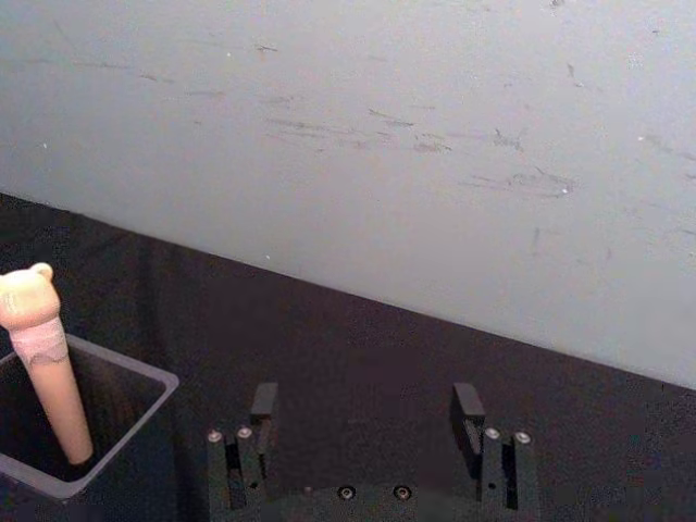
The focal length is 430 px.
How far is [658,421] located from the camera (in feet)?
1.165

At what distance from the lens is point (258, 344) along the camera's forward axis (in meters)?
0.365

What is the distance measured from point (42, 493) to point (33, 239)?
0.429 m

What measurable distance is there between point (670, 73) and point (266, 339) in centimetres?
36.7

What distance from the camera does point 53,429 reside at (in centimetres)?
17.8

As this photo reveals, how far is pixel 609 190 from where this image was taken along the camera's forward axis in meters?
0.348

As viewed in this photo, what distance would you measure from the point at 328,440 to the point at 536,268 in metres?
0.243

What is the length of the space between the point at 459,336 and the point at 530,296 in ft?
0.255

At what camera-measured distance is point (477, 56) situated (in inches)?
13.03

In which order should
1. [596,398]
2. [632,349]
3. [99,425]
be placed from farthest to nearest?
[632,349] → [596,398] → [99,425]

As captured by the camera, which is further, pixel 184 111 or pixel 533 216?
pixel 184 111

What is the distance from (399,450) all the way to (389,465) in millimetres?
14

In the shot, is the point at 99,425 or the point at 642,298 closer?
the point at 99,425

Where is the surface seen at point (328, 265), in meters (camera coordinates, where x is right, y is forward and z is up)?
(-0.017, 0.455, -0.005)

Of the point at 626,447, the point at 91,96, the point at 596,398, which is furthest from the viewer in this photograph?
the point at 91,96

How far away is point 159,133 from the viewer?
0.443 m

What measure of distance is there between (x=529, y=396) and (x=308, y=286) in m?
0.230

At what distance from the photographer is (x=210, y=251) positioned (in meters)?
0.493

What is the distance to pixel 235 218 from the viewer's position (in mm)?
463

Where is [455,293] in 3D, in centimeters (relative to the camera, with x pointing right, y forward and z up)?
(11.0, 42.9, -3.2)

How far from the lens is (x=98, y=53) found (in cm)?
42.2

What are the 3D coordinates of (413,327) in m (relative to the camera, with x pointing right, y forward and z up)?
(0.066, 0.414, -0.064)

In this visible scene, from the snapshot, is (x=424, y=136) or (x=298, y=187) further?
(x=298, y=187)
